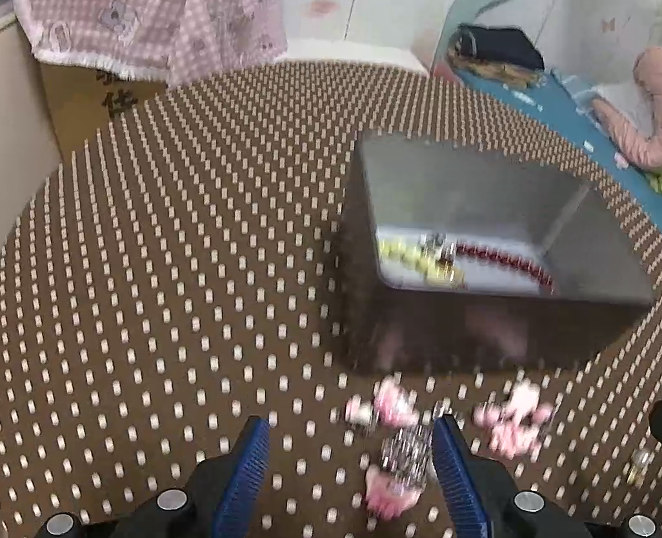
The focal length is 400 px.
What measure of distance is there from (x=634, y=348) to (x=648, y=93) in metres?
1.482

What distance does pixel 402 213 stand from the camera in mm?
227

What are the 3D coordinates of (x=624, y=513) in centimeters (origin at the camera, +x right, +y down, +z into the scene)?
(15.4, 12.2, 13.6)

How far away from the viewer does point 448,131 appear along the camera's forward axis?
13.57 inches

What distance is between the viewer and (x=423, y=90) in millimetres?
400

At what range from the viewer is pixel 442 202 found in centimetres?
22.1

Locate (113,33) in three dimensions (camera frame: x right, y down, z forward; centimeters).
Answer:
(-47.0, -52.8, 66.4)

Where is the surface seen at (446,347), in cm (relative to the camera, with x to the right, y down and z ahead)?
(4.8, 3.2, 16.0)

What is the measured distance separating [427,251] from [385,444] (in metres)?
0.114

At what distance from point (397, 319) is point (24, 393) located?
0.180 meters

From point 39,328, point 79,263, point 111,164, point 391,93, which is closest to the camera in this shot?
point 39,328

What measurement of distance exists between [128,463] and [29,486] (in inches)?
2.14

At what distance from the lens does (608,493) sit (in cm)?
14.4

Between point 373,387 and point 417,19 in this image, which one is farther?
point 417,19

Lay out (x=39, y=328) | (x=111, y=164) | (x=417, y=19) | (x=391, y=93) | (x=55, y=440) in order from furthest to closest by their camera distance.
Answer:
(x=417, y=19), (x=391, y=93), (x=111, y=164), (x=39, y=328), (x=55, y=440)

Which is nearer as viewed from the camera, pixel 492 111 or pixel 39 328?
pixel 39 328

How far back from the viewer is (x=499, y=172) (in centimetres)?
20.3

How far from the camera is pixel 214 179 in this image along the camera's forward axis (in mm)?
257

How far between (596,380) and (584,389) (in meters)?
0.013

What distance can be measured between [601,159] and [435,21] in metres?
0.853

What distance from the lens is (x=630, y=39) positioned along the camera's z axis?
4.122 ft

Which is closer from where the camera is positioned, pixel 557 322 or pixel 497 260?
pixel 557 322

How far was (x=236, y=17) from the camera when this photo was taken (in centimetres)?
87.4
